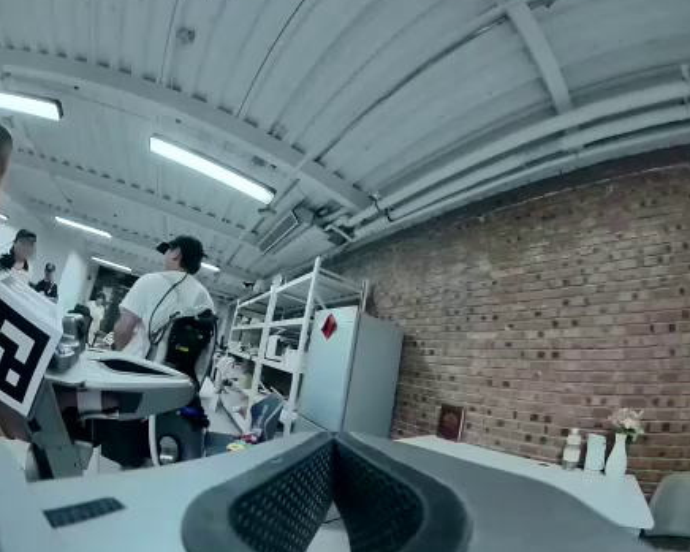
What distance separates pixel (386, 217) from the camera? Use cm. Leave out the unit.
228
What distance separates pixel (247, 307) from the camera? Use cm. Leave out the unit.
399
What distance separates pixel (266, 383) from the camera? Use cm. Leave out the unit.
292
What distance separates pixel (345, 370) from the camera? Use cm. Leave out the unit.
145
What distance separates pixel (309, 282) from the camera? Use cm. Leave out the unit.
233
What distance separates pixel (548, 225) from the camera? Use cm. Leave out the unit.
132
